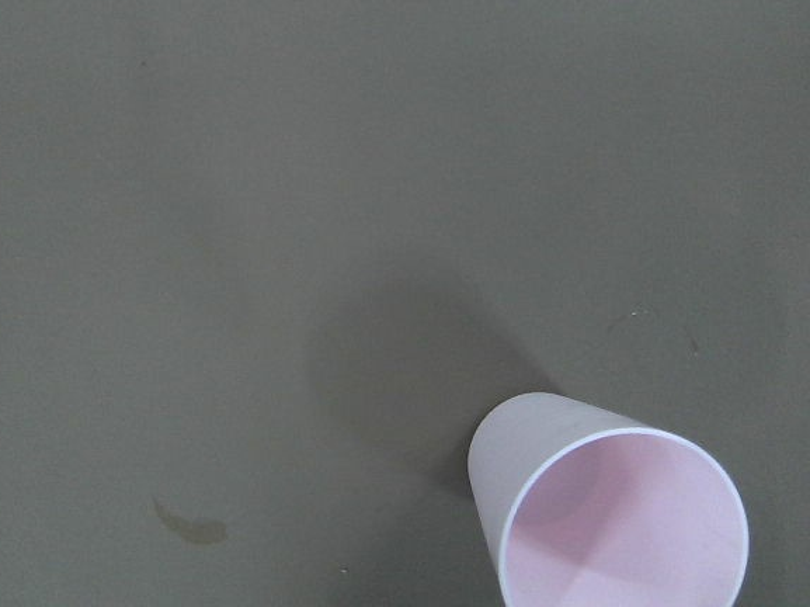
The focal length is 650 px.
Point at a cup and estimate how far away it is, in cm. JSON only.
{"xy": [605, 509], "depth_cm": 26.5}
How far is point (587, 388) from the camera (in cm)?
27.7
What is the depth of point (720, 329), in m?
0.280
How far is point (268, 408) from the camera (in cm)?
26.8
